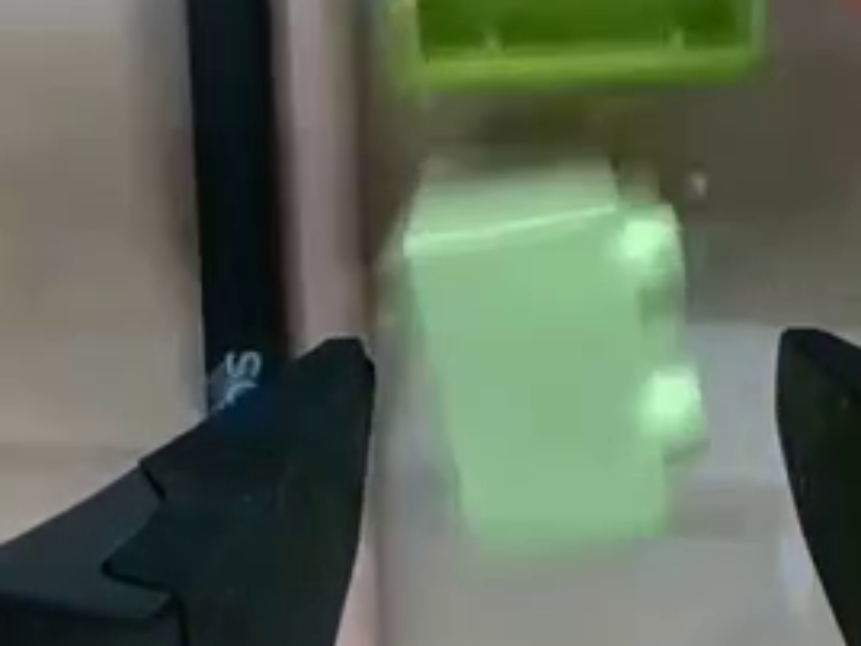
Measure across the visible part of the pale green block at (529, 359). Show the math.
Actual size: about 2.6 cm
Endpoints: (427, 372), (682, 341)
Size in pixels = sqrt((682 - 427)^2 + (372 - 341)^2) = 257 px
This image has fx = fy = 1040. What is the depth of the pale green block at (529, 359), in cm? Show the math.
Depth = focal length * actual size / size in pixels = 1040 * 2.6 / 257 = 10.5 cm
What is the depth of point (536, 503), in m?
0.107
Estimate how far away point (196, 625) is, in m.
0.058
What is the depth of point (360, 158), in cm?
12.3
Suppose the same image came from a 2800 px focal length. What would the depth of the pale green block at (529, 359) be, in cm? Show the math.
Depth = focal length * actual size / size in pixels = 2800 * 2.6 / 257 = 28.3 cm
